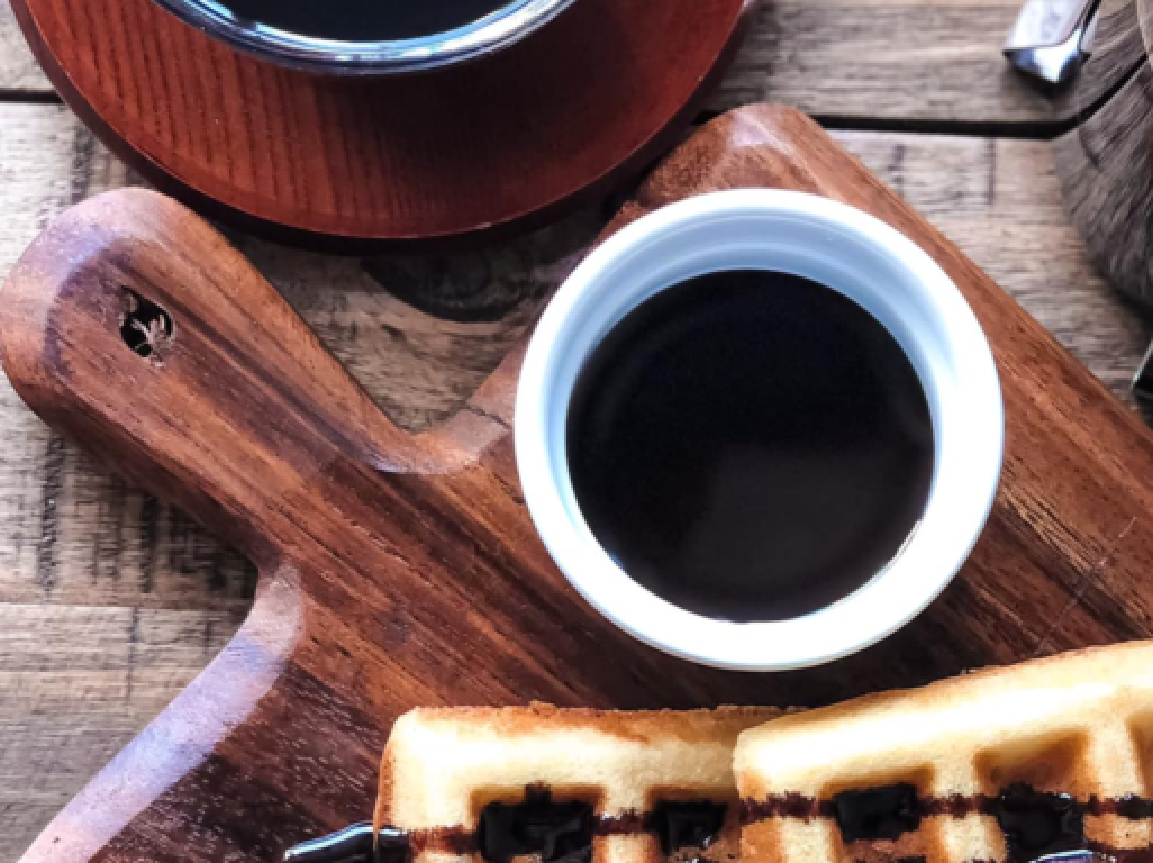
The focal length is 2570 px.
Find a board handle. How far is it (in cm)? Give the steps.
Pixel: (189, 374)
Edges: (30, 248), (351, 506)
Span in pixels = √((351 - 30)² + (506 - 248)²) = 412 px
Physical span ≈ 6.2 cm
Depth = focal length · physical span / span in pixels = 2570 · 6.2 / 412 = 38.7 cm
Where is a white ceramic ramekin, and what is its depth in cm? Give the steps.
Pixel: (834, 266)
Edges: (540, 322), (996, 493)
Span in pixels = √((996 - 540)² + (493 - 322)²) = 487 px
Physical span ≈ 6.9 cm
Depth = focal length · physical span / span in pixels = 2570 · 6.9 / 487 = 36.4 cm
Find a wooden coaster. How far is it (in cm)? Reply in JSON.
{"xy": [446, 115], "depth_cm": 39.2}
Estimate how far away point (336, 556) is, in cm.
39.0
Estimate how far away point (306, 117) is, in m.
0.392
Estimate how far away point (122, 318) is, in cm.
38.8
